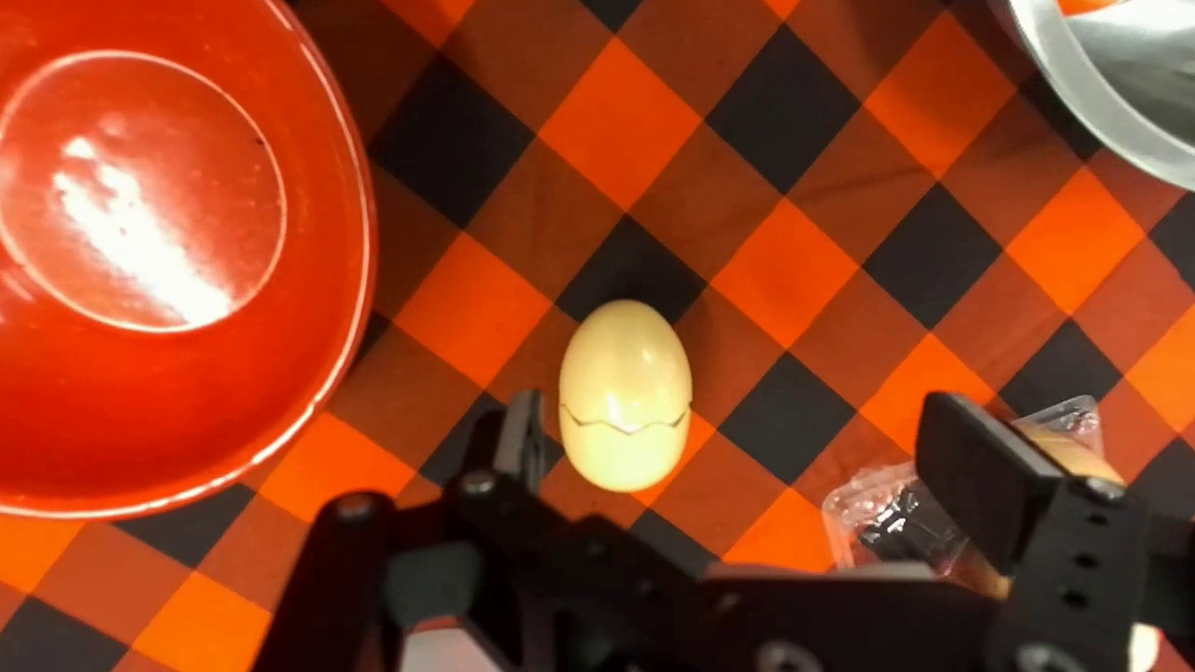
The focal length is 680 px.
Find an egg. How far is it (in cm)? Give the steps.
Pixel: (625, 398)
Endpoints: (625, 301), (625, 491)
Apparent span = 491 - 301 = 190 px
Physical span: about 6.0 cm
Depth = focal length * physical span / apparent span = 680 * 6.0 / 190 = 21.5 cm
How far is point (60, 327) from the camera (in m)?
0.218
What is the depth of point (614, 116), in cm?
22.4
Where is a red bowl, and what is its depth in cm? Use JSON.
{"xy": [326, 233], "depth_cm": 20.1}
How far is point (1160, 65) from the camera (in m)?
0.217
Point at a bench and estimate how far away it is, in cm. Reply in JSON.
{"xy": [622, 122], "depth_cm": 22.5}
